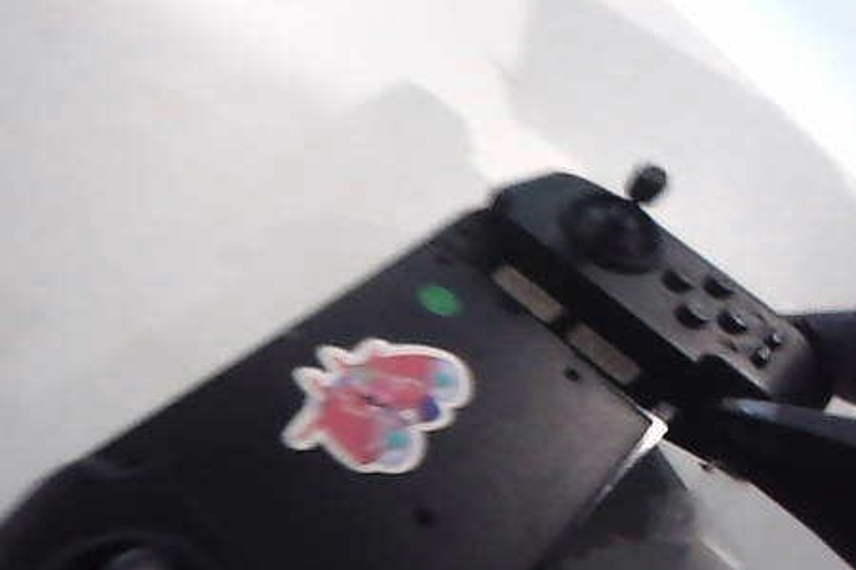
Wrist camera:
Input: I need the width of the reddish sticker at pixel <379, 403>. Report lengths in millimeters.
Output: 37
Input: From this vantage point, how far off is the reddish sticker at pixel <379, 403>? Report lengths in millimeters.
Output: 201
